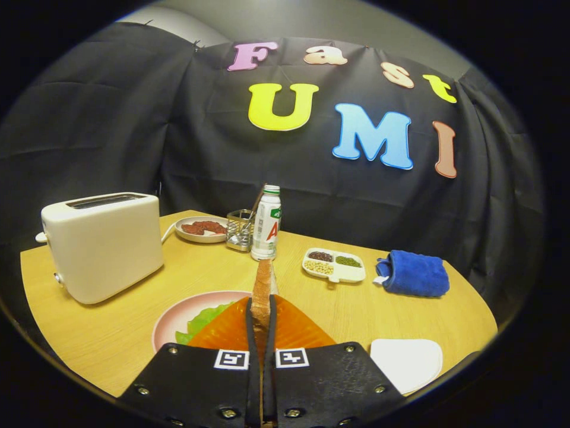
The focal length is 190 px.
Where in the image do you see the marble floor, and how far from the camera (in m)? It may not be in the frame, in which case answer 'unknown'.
unknown
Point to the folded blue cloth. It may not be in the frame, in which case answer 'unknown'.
(414, 273)
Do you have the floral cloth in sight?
nope
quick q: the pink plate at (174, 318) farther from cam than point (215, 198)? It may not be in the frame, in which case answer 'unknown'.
nope
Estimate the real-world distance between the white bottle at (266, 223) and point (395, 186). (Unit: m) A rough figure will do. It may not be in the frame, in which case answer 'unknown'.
Around 0.57 m.
